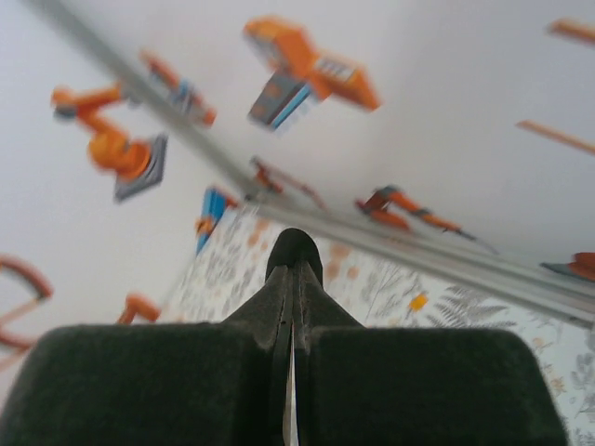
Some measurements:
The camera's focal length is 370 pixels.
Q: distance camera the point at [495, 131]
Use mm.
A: 299
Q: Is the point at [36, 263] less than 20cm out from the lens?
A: no
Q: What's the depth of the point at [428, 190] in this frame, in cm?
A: 44.1
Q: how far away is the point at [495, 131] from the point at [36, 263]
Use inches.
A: 26.5
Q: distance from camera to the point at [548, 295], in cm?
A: 41.9
